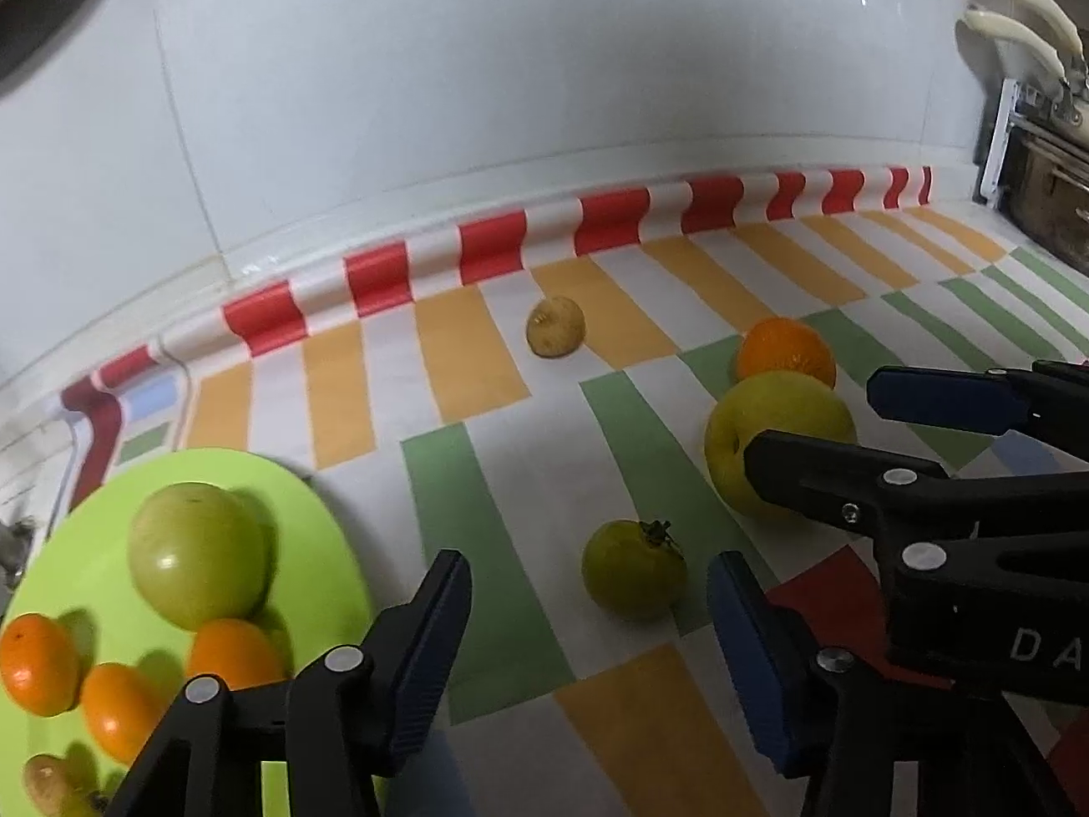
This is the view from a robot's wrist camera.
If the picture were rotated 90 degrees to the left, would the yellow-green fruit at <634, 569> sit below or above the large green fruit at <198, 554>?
above
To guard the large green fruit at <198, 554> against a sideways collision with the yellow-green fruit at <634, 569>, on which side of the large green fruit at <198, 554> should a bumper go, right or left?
right
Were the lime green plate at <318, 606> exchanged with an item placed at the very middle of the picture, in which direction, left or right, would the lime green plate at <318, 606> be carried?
right
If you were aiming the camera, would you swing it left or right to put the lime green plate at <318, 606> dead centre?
left
